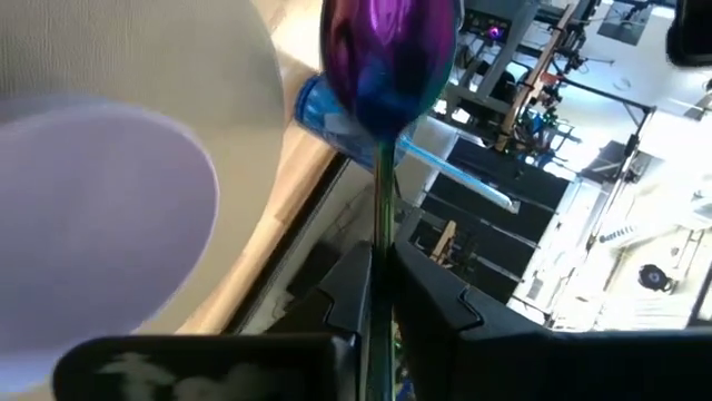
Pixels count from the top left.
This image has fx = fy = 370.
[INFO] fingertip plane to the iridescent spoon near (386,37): 9 mm.
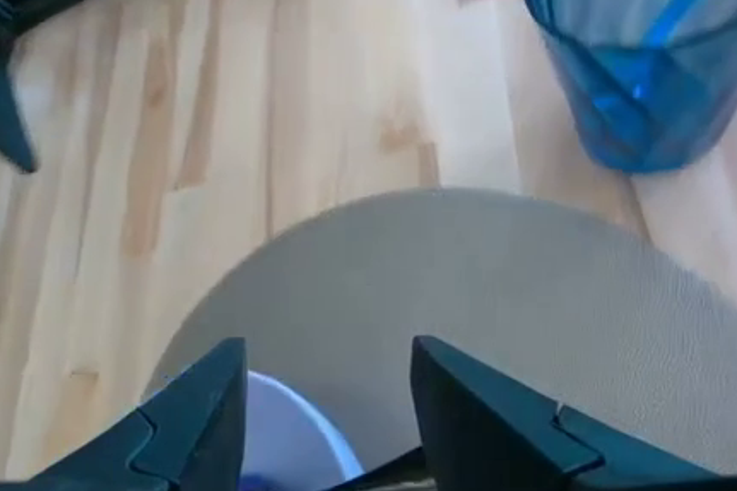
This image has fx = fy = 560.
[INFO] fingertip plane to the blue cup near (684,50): 102 mm.
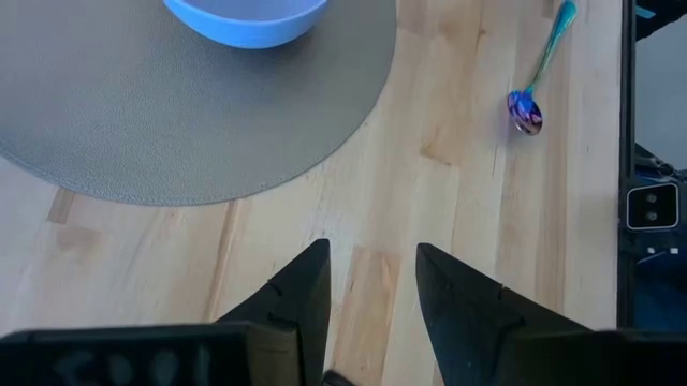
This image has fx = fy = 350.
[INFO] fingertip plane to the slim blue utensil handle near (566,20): 337 mm.
